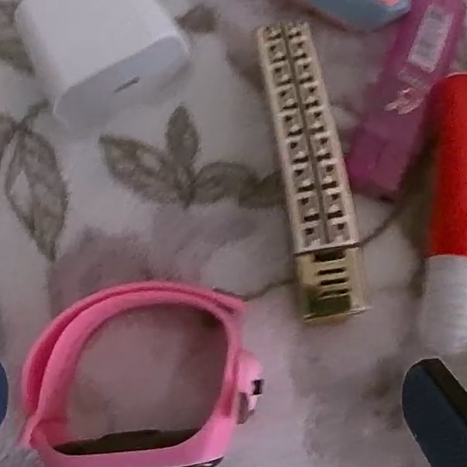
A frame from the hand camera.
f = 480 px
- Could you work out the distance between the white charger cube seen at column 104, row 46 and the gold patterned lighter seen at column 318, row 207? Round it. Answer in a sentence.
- The straight-line distance between the white charger cube seen at column 104, row 46 and the gold patterned lighter seen at column 318, row 207 is 0.07 m.
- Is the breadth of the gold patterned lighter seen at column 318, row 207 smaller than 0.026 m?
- Yes.
